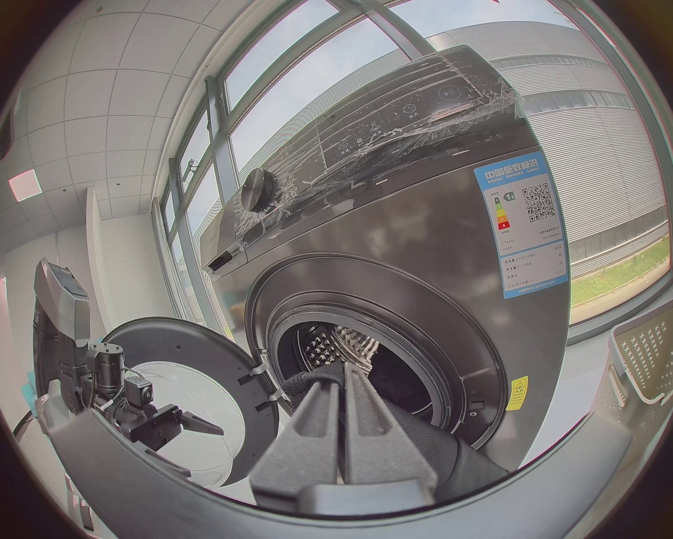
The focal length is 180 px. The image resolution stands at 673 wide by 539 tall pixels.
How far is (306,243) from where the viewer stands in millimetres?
206

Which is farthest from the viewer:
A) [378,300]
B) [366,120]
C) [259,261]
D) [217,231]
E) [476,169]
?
[217,231]

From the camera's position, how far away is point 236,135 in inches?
48.30

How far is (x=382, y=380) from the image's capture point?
41.4cm

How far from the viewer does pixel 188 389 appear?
0.808ft

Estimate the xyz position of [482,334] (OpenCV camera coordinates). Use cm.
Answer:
(13.5, 6.1, 13.5)

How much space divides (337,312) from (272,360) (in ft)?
0.73

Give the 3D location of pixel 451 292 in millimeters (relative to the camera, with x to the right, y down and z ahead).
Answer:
(101, 21, 143)

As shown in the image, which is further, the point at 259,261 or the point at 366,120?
the point at 259,261

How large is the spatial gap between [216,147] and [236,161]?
0.22 m

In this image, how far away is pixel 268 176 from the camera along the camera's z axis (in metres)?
0.21

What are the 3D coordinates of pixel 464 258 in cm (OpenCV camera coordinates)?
(10.5, -0.9, 13.1)

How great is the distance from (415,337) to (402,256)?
9.0 centimetres

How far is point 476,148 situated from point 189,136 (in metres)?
3.04

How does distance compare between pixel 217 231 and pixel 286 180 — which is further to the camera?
pixel 217 231

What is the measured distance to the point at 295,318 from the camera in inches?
10.09

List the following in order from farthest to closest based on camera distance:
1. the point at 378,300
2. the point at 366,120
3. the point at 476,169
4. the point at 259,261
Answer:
the point at 259,261
the point at 378,300
the point at 366,120
the point at 476,169

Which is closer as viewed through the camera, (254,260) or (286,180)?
(286,180)

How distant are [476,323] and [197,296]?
107.98 inches

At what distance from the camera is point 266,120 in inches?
40.95

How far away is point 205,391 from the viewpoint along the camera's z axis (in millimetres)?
269

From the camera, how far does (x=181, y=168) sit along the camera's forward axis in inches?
75.97

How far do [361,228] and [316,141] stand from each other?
10.8cm
